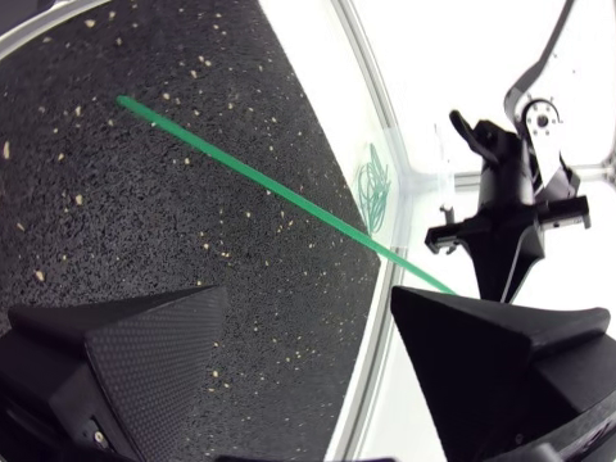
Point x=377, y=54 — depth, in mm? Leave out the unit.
621
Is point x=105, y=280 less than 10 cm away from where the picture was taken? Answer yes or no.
no
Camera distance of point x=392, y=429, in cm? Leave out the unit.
47.0
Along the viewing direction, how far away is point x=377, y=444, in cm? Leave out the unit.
45.8
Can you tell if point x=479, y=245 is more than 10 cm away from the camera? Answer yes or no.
yes
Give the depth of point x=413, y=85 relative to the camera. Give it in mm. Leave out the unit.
653
